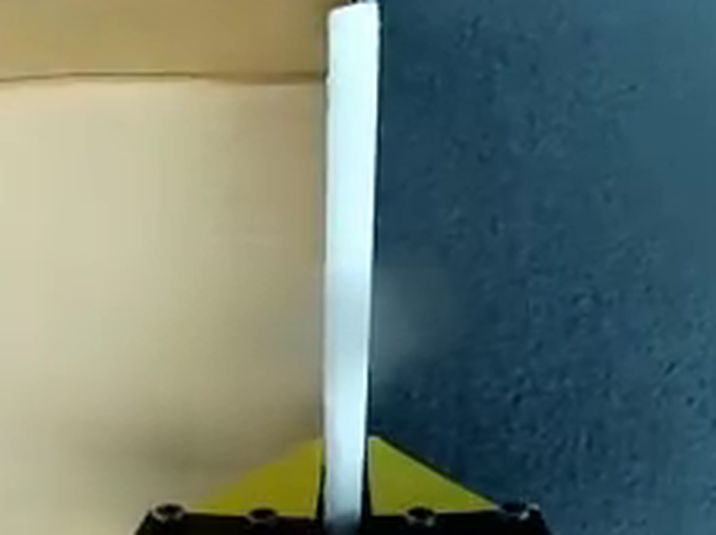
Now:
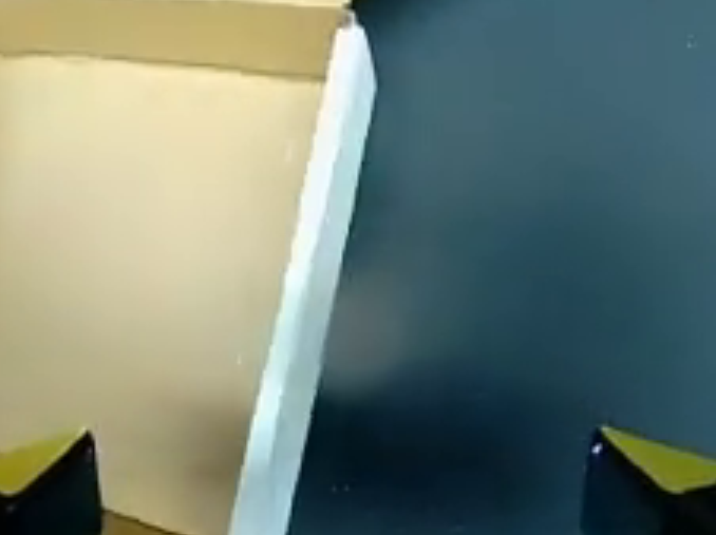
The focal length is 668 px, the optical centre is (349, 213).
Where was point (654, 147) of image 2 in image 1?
[605, 56]
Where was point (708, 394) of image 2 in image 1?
out of view
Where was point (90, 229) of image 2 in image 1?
out of view
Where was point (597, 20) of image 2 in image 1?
out of view
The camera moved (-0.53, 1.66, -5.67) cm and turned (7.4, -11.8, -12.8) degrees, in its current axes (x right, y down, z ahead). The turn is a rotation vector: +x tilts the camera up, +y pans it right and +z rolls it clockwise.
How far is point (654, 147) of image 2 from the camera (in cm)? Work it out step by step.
Match in image 1: (605, 56)
Lens distortion: too large to triangulate
Estimated depth ≈ 16.4 cm
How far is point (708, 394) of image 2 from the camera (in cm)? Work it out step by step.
Match in image 1: out of view, so can't triangulate
Estimated depth ≈ 15.1 cm
